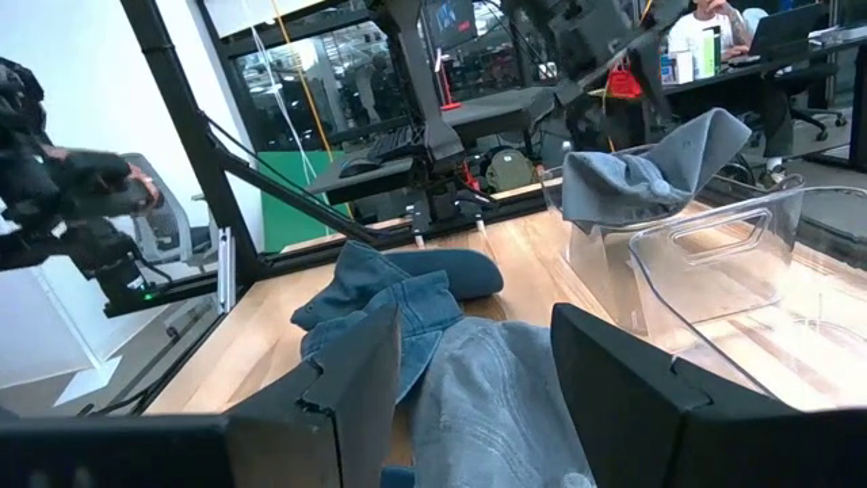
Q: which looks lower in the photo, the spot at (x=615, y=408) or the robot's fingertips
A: the spot at (x=615, y=408)
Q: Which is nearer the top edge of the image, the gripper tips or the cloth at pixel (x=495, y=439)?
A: the gripper tips
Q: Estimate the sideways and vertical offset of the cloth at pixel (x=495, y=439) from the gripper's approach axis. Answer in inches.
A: 0.8 to the right, 5.5 down
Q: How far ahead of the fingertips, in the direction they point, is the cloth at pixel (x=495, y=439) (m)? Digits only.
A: 0.103
